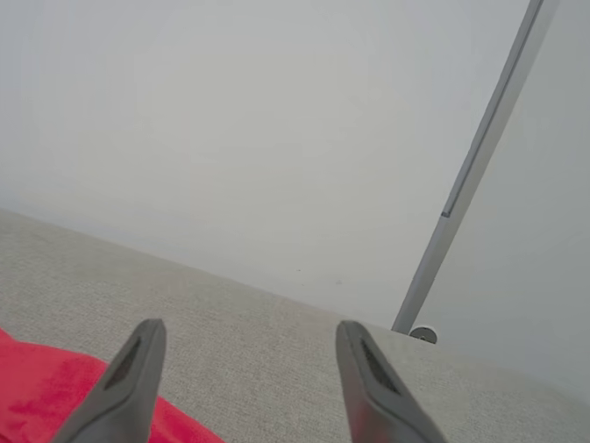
Q: If you measured from the camera, would pixel (24, 385) or pixel (443, 112) be closer?
A: Pixel (24, 385)
Q: Compute the norm of the vector from pixel (515, 307) to pixel (24, 385). Measure in cm.
A: 64.4 centimetres
Q: how far away is pixel (396, 35) from the camera in this shot
Measure in cm.
A: 56.0 centimetres
